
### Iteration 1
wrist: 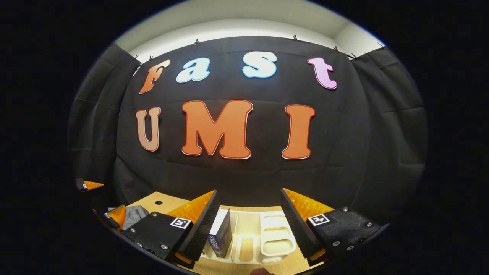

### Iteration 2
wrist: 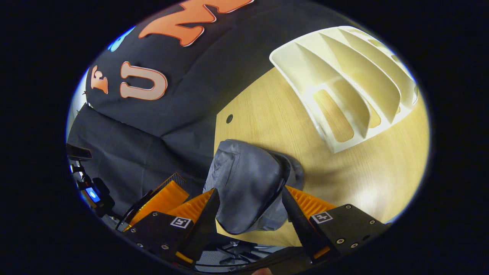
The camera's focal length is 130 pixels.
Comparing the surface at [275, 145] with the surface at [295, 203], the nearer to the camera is the surface at [295, 203].
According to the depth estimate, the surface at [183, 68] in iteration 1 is 58.6 centimeters from the camera.
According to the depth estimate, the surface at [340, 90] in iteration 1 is 53.3 centimeters from the camera.
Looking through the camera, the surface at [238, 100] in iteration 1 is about 56.3 centimeters away.
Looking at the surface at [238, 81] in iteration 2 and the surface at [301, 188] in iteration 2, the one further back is the surface at [238, 81] in iteration 2.
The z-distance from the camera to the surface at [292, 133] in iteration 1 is 57.8 centimeters.
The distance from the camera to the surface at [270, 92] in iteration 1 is 55.6 centimeters.
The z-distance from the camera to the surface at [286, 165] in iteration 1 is 61.3 centimeters.
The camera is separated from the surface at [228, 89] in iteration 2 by 56.0 centimeters.
